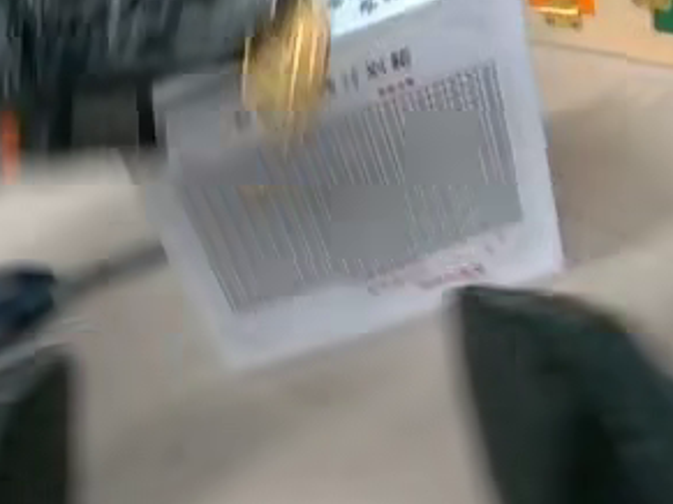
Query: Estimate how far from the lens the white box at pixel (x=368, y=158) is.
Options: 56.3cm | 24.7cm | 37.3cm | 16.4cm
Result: 37.3cm
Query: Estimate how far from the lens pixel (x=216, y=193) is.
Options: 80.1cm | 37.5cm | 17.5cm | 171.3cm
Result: 37.5cm
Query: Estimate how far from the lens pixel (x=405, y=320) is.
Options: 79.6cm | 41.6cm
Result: 41.6cm
